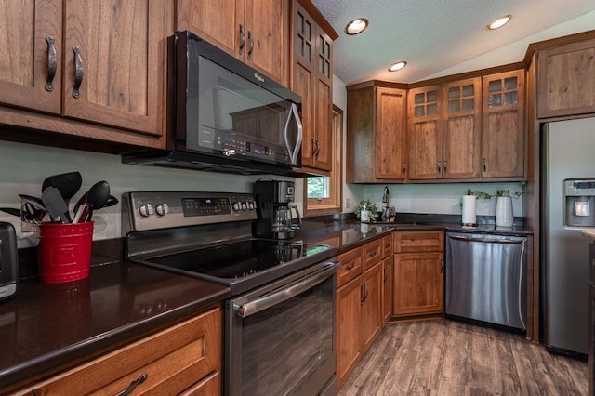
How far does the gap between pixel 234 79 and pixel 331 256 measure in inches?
37.7

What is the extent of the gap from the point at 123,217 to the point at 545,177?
2.87m

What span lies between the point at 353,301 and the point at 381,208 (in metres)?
1.94

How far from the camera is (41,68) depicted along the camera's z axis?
753mm

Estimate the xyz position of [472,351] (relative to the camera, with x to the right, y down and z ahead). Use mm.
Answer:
(1339, 1176, 2252)

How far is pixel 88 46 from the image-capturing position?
0.85 m

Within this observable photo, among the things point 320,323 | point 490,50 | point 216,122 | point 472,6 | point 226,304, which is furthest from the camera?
point 490,50

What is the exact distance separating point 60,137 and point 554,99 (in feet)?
10.5

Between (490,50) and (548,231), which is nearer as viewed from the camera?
(548,231)

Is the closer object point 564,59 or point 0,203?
point 0,203

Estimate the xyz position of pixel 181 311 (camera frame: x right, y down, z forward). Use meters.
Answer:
(-0.28, 0.28, 0.72)

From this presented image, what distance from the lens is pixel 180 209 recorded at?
4.52ft

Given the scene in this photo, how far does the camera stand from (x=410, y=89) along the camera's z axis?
331 centimetres

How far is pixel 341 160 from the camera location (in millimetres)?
3266

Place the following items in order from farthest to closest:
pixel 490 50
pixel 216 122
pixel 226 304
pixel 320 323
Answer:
pixel 490 50 → pixel 320 323 → pixel 216 122 → pixel 226 304

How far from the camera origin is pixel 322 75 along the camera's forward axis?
83.2 inches

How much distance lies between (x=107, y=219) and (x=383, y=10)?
7.12 feet

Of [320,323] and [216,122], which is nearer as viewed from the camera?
[216,122]

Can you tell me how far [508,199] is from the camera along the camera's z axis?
286cm

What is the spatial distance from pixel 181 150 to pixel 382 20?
1938 mm

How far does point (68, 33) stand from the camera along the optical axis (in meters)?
0.80

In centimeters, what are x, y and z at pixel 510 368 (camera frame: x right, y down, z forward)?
(148, 118, 204)

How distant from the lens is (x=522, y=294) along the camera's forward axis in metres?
2.49
